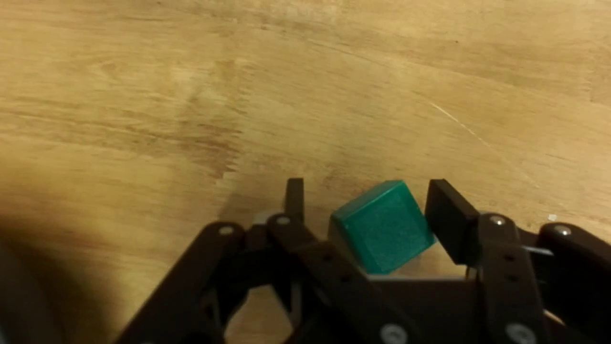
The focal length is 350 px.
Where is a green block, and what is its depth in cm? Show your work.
Pixel: (389, 231)
Opposite edges: (349, 249), (419, 207)
Size in the image = √((419 - 349)² + (249 - 207)²) = 82 px
Real size ≈ 3.7 cm
Depth = focal length × real size / size in the image = 350 × 3.7 / 82 = 15.8 cm
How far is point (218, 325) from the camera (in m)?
0.100
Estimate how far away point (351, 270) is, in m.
0.089
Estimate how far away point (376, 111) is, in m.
0.191
